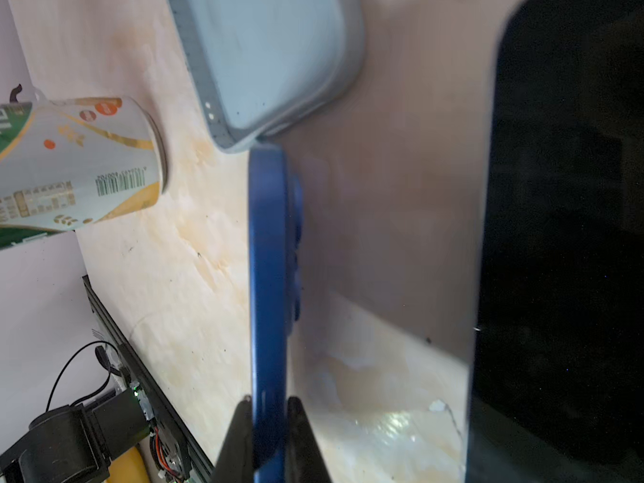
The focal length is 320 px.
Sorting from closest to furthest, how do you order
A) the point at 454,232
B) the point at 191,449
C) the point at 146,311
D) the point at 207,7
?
the point at 454,232 < the point at 207,7 < the point at 146,311 < the point at 191,449

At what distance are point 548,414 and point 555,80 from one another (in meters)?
0.07

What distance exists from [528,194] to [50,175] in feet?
0.59

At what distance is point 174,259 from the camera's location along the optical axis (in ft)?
0.72

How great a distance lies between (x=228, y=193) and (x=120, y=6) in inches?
4.90

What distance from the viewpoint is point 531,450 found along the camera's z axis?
3.45 inches

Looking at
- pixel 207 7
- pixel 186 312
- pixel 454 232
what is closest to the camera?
pixel 454 232

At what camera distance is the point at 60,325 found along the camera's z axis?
0.58 m

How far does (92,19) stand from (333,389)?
0.26 metres

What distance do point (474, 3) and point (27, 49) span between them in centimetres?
53.2

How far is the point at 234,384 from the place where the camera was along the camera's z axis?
0.21m

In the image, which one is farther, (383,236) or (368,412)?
(368,412)

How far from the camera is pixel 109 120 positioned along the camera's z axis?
15.3cm

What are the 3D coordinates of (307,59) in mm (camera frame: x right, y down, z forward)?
(-5, -52, 97)

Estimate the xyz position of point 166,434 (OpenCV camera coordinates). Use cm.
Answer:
(-18.4, 21.3, 36.0)

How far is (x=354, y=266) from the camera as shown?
11.3 cm

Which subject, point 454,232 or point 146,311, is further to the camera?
point 146,311

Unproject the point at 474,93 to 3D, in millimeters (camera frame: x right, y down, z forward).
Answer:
(32, -30, 75)

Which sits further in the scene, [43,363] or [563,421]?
[43,363]

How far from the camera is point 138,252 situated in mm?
276

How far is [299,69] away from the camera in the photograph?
100mm

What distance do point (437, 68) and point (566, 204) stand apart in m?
0.04

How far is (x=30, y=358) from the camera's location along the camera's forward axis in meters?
0.55
